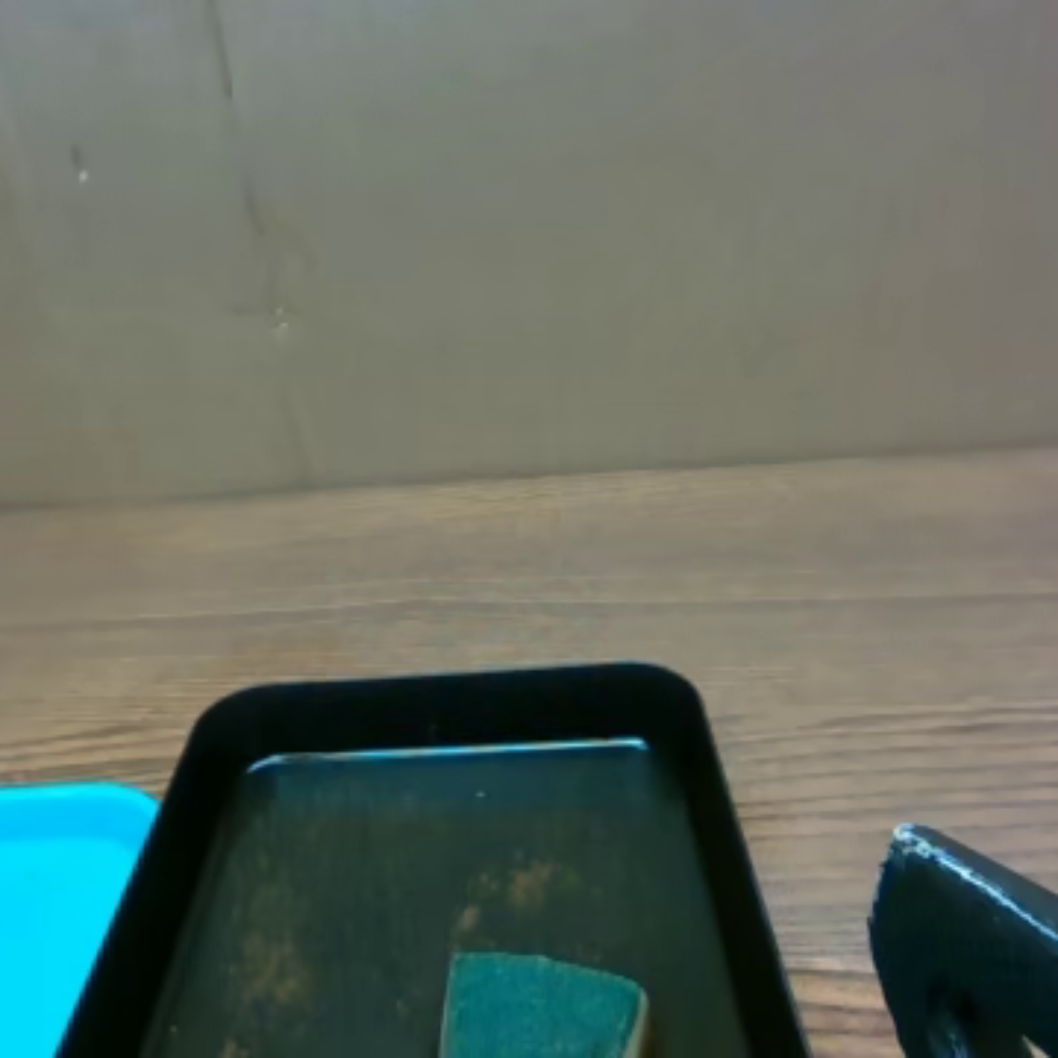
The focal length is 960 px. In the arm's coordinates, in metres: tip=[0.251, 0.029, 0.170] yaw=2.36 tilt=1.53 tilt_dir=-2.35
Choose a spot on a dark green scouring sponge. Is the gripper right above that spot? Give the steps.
Dark green scouring sponge: at (533, 1009)
Spot straight below the gripper: below the image
Gap right in the image ≈ 0.012 m
Gap up in the image ≈ 0.096 m
Image right, in the arm's axes = (cos(yaw), sin(yaw)) = (cos(2.36), sin(2.36)) = (-0.710, 0.704)
Image up, in the arm's axes = (-sin(yaw), cos(yaw)) = (-0.704, -0.710)
Move = gap right × image right + gap up × image up = 0.012 × (-0.710, 0.704) + 0.096 × (-0.704, -0.710) = (-0.076, -0.060) m
New position = tip + move = (0.251, 0.029) + (-0.076, -0.060) = (0.175, -0.031) m
Length of the move = √((-0.076)² + (-0.060)²) = 0.097 m
Lined up (within 0.02 m)? 0.097 ≥ 0.02, so no
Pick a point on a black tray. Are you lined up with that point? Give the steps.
Black tray: at (409, 821)
Spot straight below the gripper: below the image
Gap right in the image ≈ -0.025 m
Gap up in the image ≈ 0.197 m
Image right, in the arm's axes = (cos(yaw), sin(yaw)) = (cos(2.36), sin(2.36)) = (-0.710, 0.704)
Image up, in the arm's axes = (-sin(yaw), cos(yaw)) = (-0.704, -0.710)
Move = gap right × image right + gap up × image up = -0.025 × (-0.710, 0.704) + 0.197 × (-0.704, -0.710) = (-0.121, -0.157) m
New position = tip + move = (0.251, 0.029) + (-0.121, -0.157) = (0.130, -0.128) m
Length of the move = √((-0.121)² + (-0.157)²) = 0.198 m
Lined up (within 0.02 m)? 0.198 ≥ 0.02, so no
